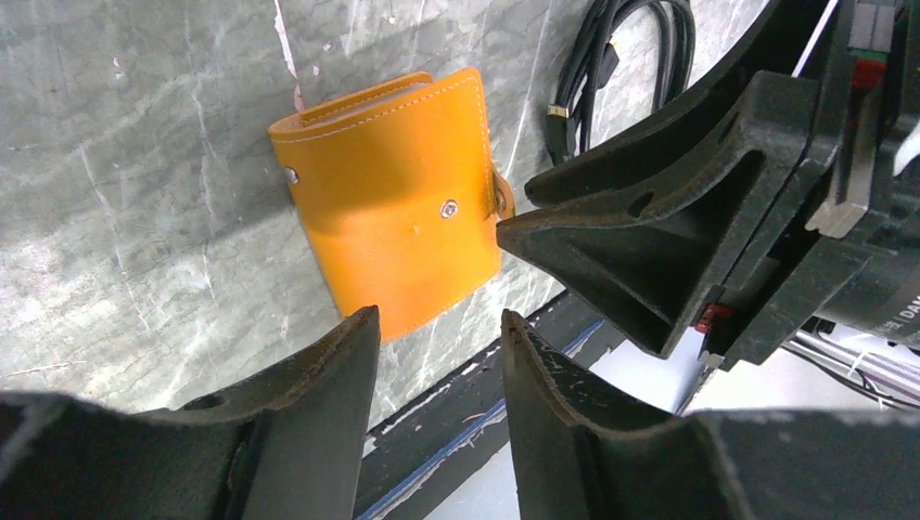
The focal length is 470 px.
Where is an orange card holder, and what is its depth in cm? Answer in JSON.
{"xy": [400, 194], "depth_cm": 17.5}
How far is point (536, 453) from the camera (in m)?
0.085
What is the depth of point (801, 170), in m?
0.092
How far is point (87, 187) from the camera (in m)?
0.134
